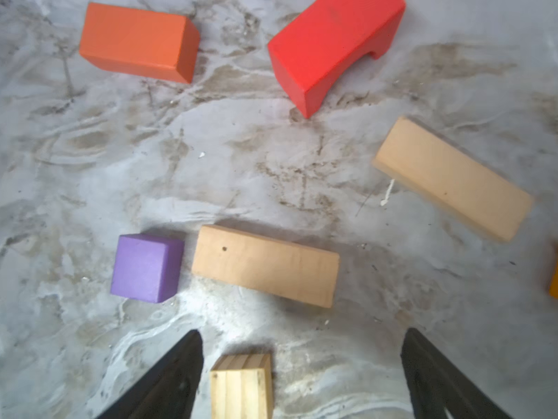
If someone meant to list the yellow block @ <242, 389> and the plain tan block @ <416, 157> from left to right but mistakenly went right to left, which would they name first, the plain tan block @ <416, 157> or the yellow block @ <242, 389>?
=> The plain tan block
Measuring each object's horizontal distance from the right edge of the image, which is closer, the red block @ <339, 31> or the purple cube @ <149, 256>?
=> The red block
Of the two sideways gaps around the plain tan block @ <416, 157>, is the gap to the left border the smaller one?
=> No
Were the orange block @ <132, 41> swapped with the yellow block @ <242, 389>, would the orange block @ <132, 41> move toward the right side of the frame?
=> Yes
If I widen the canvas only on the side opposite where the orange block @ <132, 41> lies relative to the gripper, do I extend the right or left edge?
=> Right
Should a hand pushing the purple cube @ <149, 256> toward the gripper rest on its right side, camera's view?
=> No
